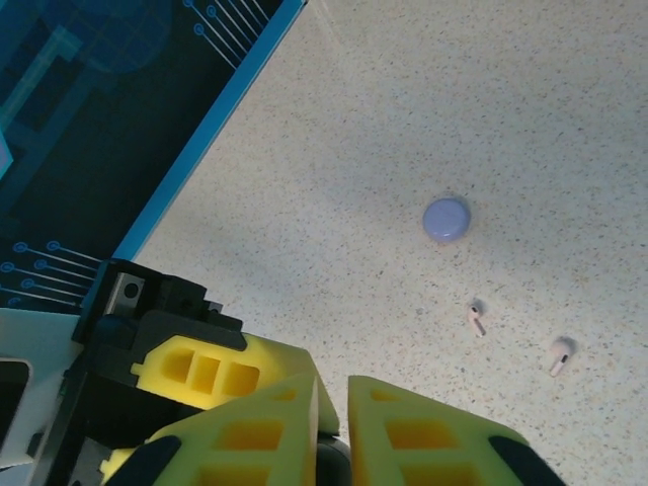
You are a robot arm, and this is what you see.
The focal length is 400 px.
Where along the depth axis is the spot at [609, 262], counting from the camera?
About 14.3 inches from the camera.

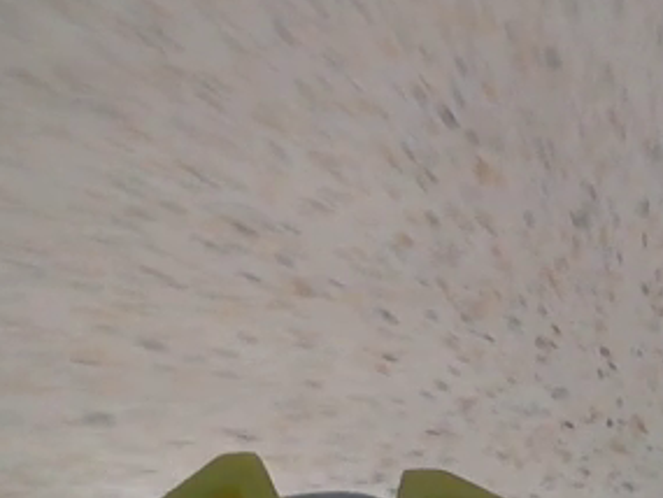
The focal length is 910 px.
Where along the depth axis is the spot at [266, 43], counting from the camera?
About 8.9 inches from the camera.

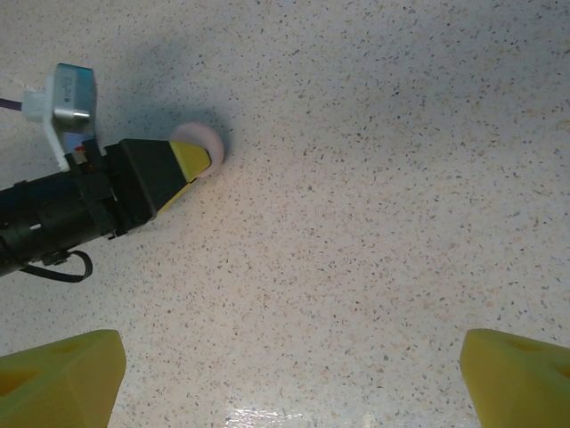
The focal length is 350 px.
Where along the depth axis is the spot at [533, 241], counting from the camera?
About 9.0 inches from the camera.

